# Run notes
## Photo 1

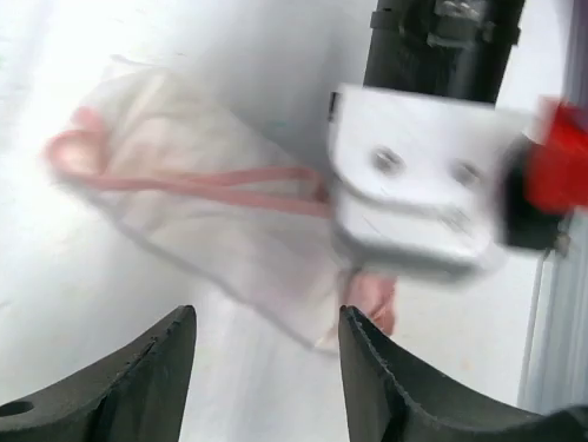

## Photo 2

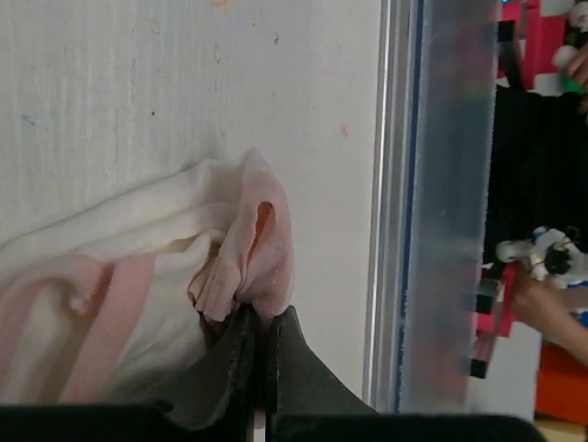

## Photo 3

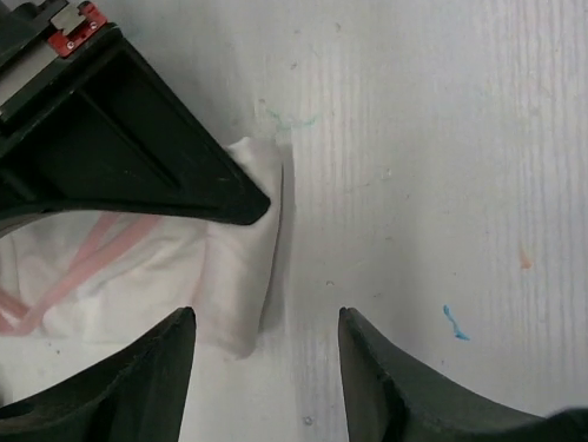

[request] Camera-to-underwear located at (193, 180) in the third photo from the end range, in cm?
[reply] 26
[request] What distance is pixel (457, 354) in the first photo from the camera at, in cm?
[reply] 31
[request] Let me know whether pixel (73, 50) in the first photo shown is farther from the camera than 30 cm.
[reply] No
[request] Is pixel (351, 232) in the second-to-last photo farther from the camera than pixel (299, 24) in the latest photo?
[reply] Yes
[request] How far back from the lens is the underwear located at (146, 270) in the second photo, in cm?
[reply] 10
